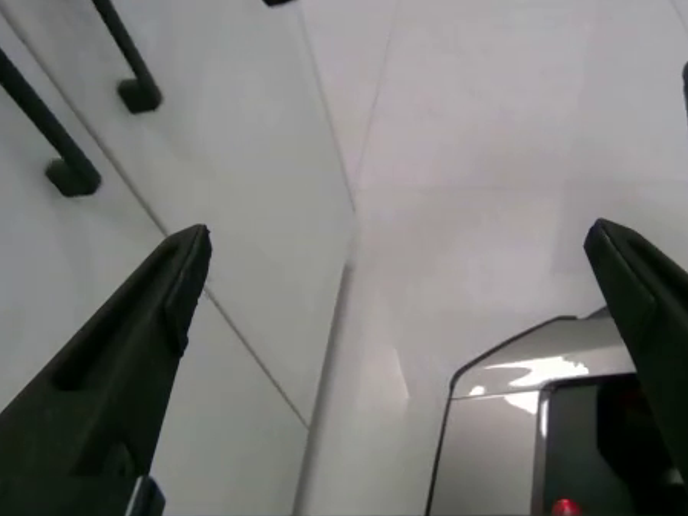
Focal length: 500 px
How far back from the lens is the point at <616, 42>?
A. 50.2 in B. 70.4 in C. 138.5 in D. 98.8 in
A
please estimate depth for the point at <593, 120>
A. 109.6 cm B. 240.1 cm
A
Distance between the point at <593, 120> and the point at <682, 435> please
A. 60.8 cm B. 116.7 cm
B
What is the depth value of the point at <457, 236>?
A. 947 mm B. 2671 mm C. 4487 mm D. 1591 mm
A
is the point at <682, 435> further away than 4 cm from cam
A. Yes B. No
A
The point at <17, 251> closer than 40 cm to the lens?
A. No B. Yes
B
